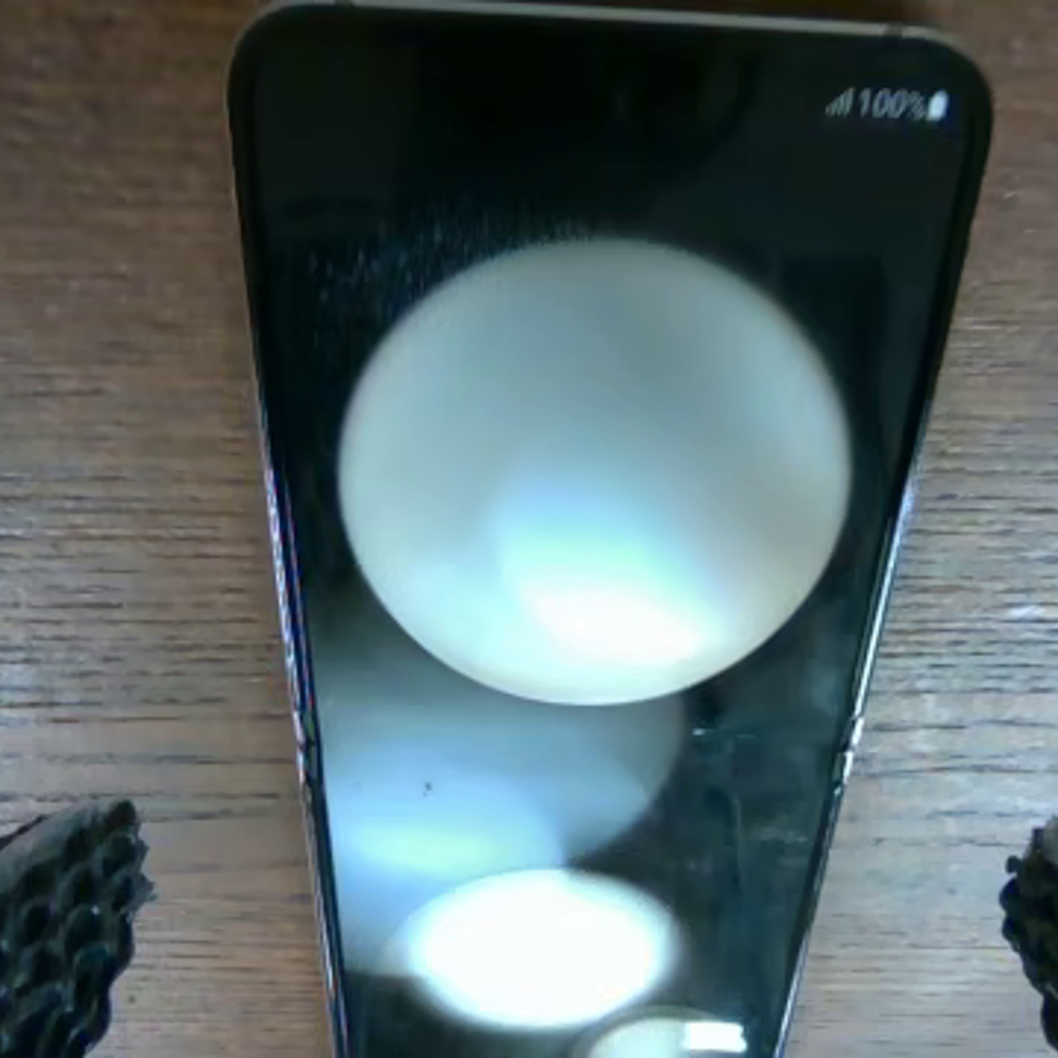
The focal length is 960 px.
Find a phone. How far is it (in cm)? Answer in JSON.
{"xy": [606, 216], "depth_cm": 9.0}
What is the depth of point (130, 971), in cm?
14.5
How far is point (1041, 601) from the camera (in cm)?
12.3
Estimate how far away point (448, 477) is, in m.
0.101
